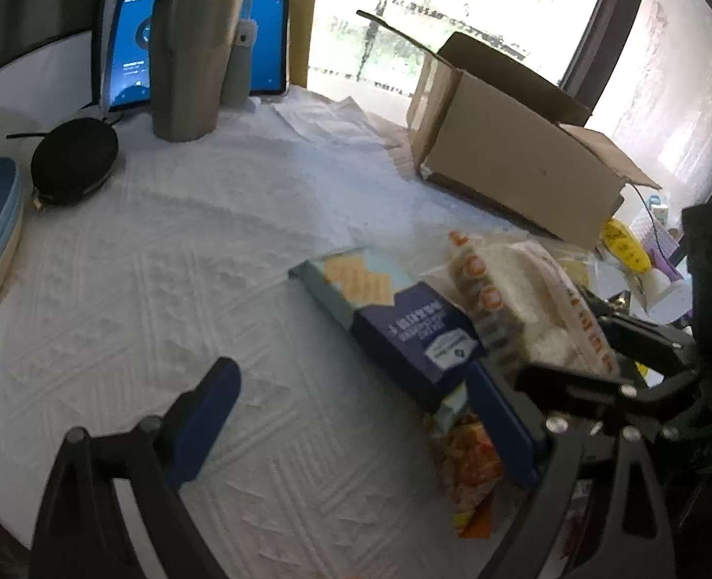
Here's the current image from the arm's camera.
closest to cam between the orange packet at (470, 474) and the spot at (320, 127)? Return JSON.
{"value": "orange packet at (470, 474)"}

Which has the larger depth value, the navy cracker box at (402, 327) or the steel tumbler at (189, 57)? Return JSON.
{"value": "steel tumbler"}

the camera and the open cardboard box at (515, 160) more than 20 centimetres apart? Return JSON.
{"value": true}

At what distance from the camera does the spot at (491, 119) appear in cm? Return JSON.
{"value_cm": 23.7}

